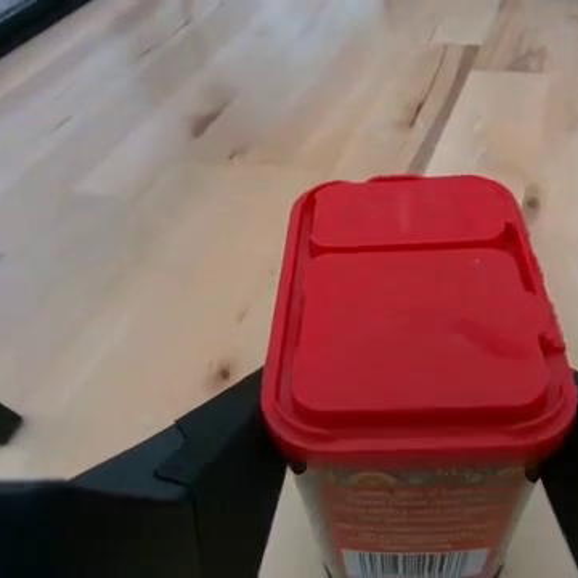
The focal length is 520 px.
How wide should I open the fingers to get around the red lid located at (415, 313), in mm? 45
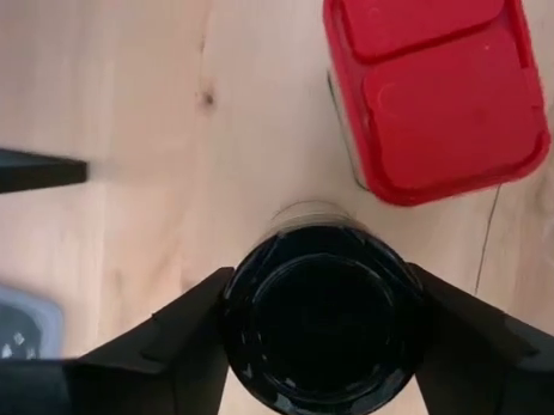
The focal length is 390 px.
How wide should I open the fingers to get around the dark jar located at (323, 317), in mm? 44
